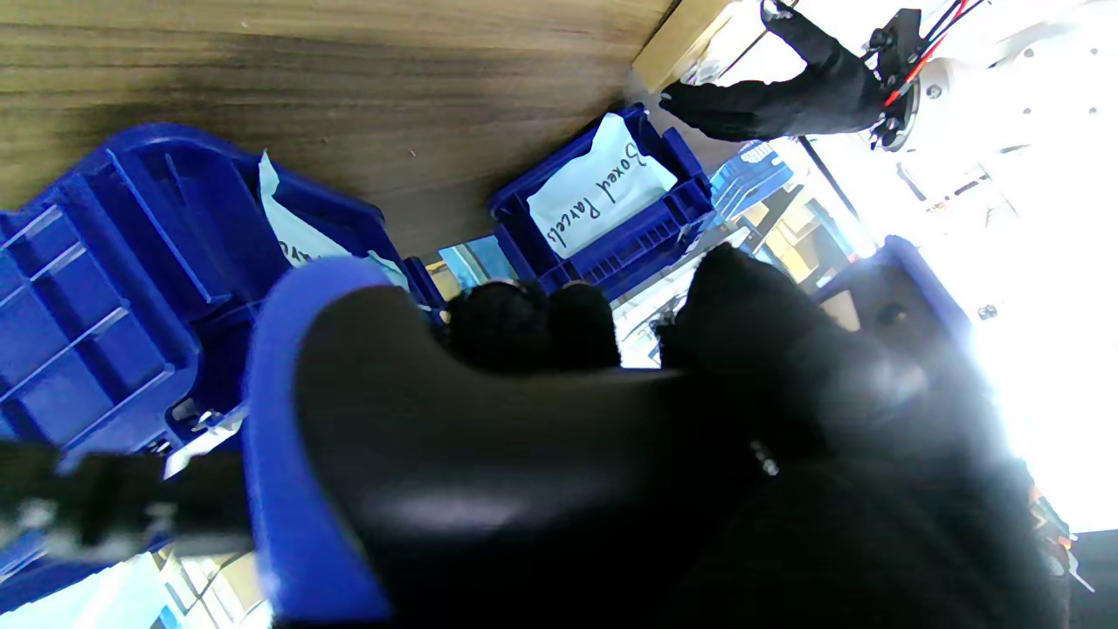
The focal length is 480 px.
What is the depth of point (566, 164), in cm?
46.7
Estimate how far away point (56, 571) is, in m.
0.289
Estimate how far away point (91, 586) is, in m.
0.338
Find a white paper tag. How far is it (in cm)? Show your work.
Pixel: (611, 182)
Endpoints: (545, 236), (639, 151)
Size in the image = sqrt((639 - 545)**2 + (236 - 151)**2) = 127 px
Physical size ~ 12.2 cm
Distance = focal length * physical size / size in the image = 480 * 12.2 / 127 = 46.1 cm
